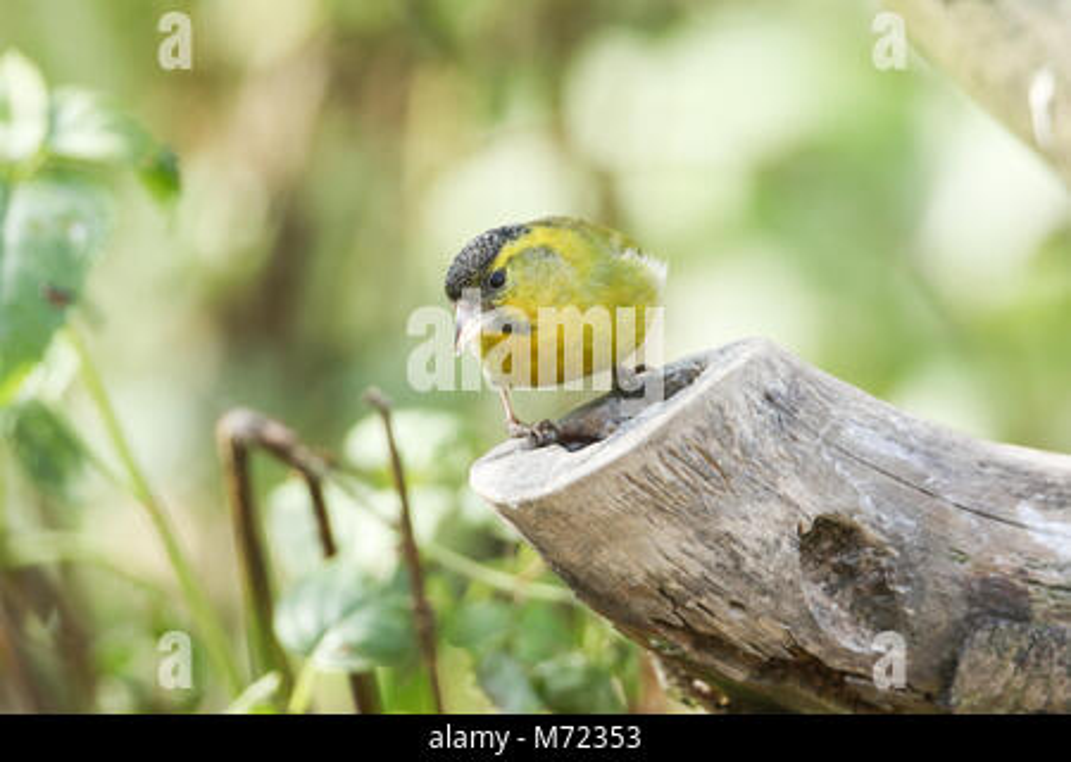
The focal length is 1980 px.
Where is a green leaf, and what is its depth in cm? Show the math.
Location: (346, 620)
Edge pixels: (277, 610), (412, 629)
Apparent size = sqrt((412 - 277)^2 + (629 - 610)^2) = 136 px
Actual size ≈ 3.3 cm
Distance = focal length * actual size / apparent size = 1980 * 3.3 / 136 = 48.0 cm
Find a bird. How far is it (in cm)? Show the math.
Location: (553, 305)
Edge pixels: (455, 329), (665, 279)
Apparent size = sqrt((665 - 455)^2 + (329 - 279)^2) = 216 px
Actual size ≈ 5.4 cm
Distance = focal length * actual size / apparent size = 1980 * 5.4 / 216 = 49.5 cm
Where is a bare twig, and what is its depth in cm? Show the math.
Location: (410, 551)
Edge pixels: (377, 389), (441, 713)
Apparent size = sqrt((441 - 377)^2 + (713 - 389)^2) = 330 px
Actual size ≈ 7.9 cm
Distance = focal length * actual size / apparent size = 1980 * 7.9 / 330 = 47.4 cm
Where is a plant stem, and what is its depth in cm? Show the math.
Location: (158, 522)
Edge pixels: (67, 327), (239, 689)
Apparent size = sqrt((239 - 67)^2 + (689 - 327)^2) = 401 px
Actual size ≈ 10.3 cm
Distance = focal length * actual size / apparent size = 1980 * 10.3 / 401 = 50.9 cm
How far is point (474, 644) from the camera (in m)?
0.49
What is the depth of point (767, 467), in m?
0.42
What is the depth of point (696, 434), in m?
0.41
